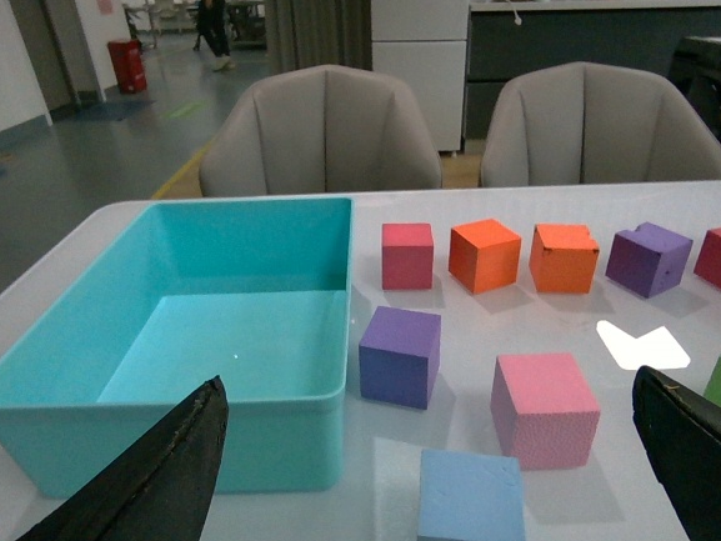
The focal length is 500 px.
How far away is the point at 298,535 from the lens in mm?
336

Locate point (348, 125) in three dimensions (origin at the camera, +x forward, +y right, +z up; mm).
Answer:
(1032, -25, 300)

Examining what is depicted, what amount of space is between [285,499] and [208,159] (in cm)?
77.9

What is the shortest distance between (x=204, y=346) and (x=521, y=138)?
0.76 meters

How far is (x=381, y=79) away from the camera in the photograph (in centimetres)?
102.8

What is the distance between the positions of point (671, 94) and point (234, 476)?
1.08m

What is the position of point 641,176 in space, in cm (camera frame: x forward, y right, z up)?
(101.1, 58.1, 19.4)

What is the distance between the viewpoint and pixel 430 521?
275 mm

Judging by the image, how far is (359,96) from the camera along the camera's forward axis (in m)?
1.02

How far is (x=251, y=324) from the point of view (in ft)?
1.78

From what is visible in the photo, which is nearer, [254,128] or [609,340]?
[609,340]

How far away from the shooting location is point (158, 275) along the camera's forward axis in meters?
0.58

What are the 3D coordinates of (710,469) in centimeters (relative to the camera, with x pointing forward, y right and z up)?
(7.9, 5.6, -3.2)

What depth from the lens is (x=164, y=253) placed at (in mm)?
594

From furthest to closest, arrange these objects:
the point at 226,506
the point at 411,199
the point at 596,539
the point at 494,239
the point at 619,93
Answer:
the point at 619,93, the point at 411,199, the point at 494,239, the point at 226,506, the point at 596,539

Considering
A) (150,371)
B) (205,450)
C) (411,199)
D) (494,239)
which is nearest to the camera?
(205,450)

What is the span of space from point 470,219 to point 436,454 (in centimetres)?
50.2

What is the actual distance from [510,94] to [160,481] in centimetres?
107.0

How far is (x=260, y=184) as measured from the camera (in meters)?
1.05

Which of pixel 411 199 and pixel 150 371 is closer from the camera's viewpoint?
pixel 150 371

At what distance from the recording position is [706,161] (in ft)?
3.00

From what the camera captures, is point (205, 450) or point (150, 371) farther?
point (150, 371)

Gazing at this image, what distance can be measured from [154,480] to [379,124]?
3.273 ft
